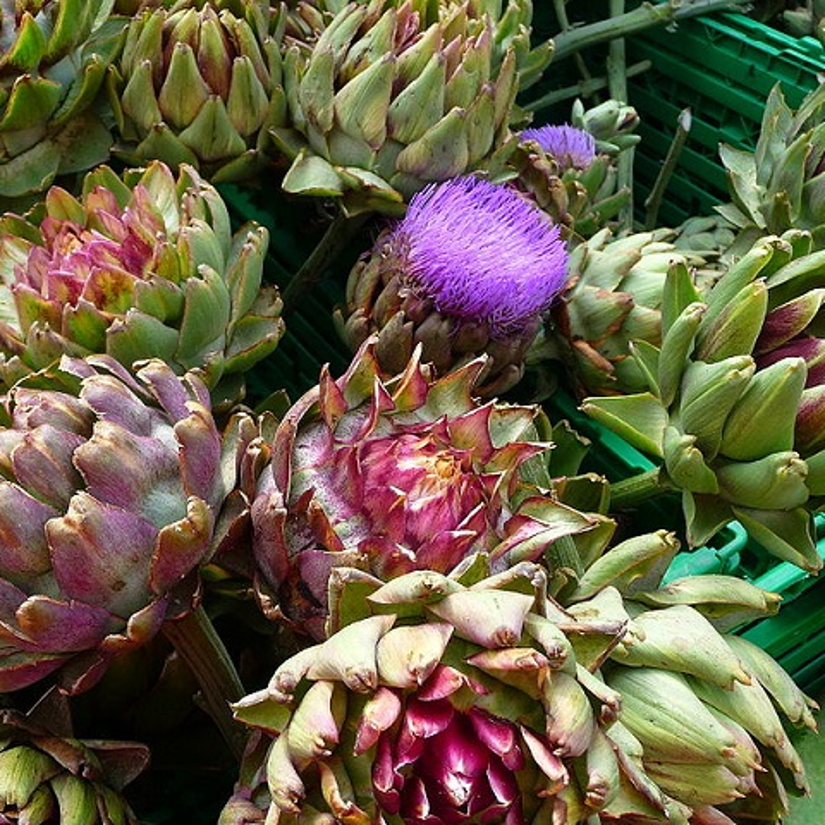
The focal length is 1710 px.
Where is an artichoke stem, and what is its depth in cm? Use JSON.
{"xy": [210, 672], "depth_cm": 54.8}
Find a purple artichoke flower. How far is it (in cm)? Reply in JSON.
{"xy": [482, 253], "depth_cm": 62.3}
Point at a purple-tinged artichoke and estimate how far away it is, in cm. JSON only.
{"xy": [396, 485], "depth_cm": 50.3}
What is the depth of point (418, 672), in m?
0.456
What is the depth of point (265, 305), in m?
0.618
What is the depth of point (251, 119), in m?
0.651
